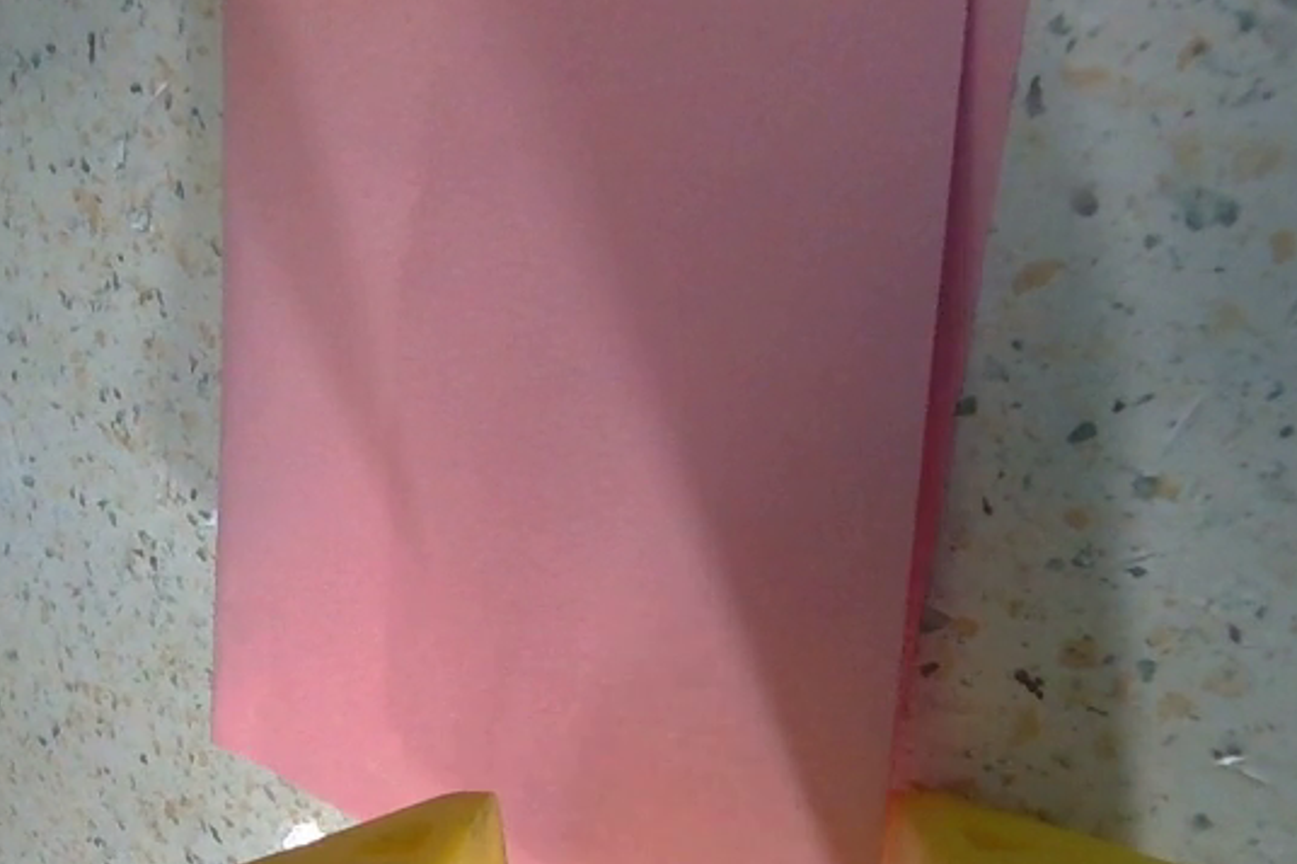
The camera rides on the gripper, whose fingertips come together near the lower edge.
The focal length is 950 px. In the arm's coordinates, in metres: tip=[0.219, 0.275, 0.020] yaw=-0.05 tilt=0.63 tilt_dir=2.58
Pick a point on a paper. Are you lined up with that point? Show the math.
Paper: at (589, 383)
Spot straight below the gripper: (737, 800)
Offset right in the picture: about -0.017 m
Offset up in the picture: about 0.044 m
Picture right, in the arm's axes = (cos(yaw), sin(yaw)) = (cos(-0.05), sin(-0.05)) = (0.999, -0.050)
Picture up, in the arm's axes = (-sin(yaw), cos(yaw)) = (0.050, 0.999)
Move = offset right * picture right + offset up * picture up = -0.017 * (0.999, -0.050) + 0.044 * (0.050, 0.999) = (-0.015, 0.045) m
New position = tip + move = (0.219, 0.275) + (-0.015, 0.045) = (0.204, 0.320) m
Distance to move = sqrt((-0.015)^2 + 0.045^2) = 0.047 m
Lined up (within 0.02 m)? 0.047 >= 0.02, so no
